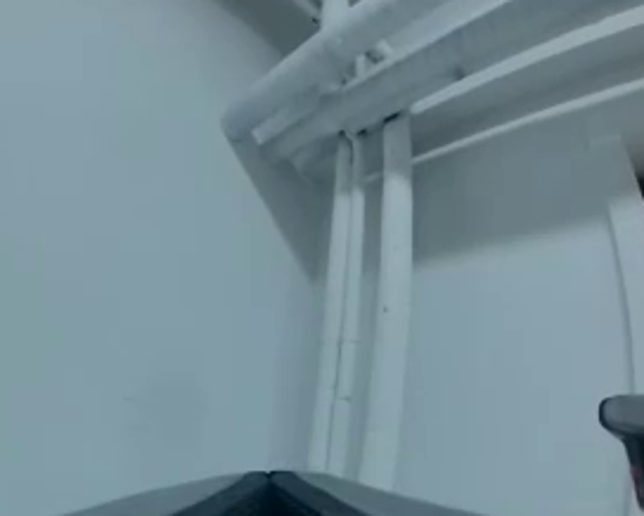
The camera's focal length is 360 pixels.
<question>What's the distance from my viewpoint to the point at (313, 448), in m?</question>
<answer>around 0.900 m</answer>
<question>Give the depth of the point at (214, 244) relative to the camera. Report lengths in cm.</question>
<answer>around 114.7 cm</answer>
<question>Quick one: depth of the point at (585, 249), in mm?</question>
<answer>around 854 mm</answer>
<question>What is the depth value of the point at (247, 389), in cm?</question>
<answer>around 111.3 cm</answer>
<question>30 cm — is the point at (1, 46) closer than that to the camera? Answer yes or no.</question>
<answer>no</answer>
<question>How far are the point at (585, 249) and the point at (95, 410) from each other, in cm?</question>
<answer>around 134.1 cm</answer>
